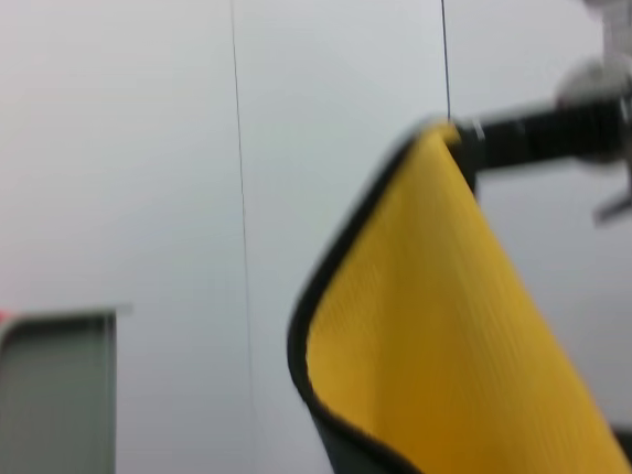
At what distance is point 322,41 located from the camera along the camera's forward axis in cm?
74.5

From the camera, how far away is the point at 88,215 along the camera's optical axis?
54.1 centimetres

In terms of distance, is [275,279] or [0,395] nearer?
[0,395]

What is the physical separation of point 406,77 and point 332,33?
12.8cm

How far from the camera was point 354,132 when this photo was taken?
765 millimetres

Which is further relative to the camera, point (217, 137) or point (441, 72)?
point (441, 72)

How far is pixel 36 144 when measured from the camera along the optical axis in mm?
518

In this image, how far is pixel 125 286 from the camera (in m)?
0.557

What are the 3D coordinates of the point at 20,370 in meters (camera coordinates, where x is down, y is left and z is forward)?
(0.049, 0.108, 0.246)

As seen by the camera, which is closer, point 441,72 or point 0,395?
point 0,395

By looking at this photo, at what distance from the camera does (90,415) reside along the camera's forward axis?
274 millimetres

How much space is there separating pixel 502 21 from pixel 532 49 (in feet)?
0.190

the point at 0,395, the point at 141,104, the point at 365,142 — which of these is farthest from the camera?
the point at 365,142

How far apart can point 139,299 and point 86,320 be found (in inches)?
11.66

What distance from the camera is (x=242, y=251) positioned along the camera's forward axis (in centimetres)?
64.4

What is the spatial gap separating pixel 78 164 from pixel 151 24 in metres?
0.150

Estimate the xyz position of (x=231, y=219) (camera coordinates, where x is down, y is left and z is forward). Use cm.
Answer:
(-1.6, 8.1, 63.8)

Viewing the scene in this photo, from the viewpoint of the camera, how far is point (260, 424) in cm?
64.4

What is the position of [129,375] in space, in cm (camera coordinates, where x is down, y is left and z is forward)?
(11.4, 15.4, 55.2)

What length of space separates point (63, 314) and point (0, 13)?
345 mm

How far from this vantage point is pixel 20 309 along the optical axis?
0.496 metres

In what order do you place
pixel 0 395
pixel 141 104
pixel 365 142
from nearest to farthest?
1. pixel 0 395
2. pixel 141 104
3. pixel 365 142
